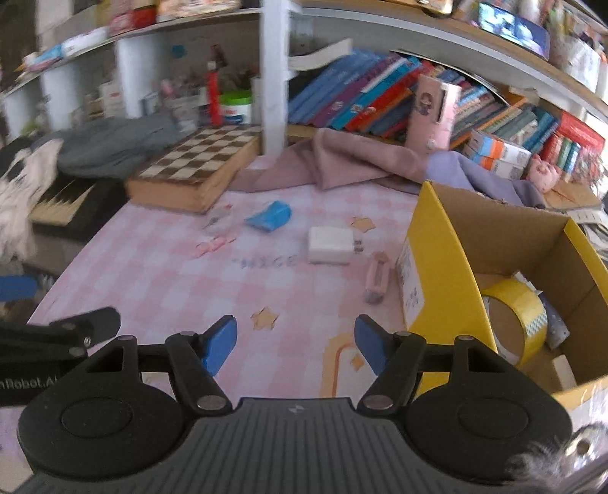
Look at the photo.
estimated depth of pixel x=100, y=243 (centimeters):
35
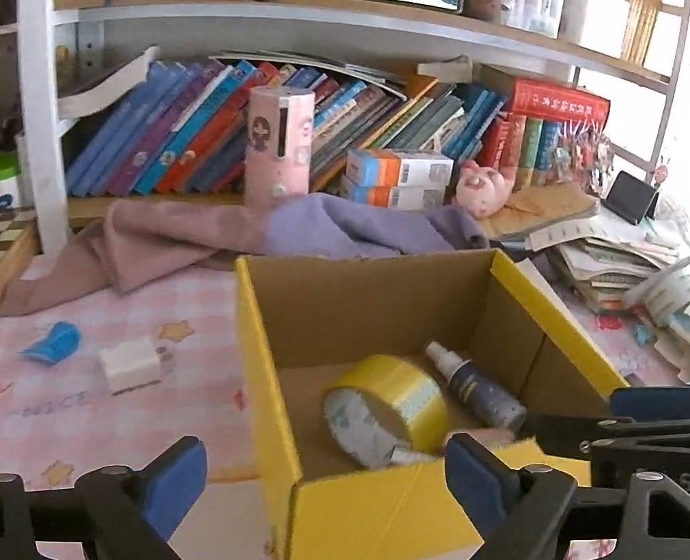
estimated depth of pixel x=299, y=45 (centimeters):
81
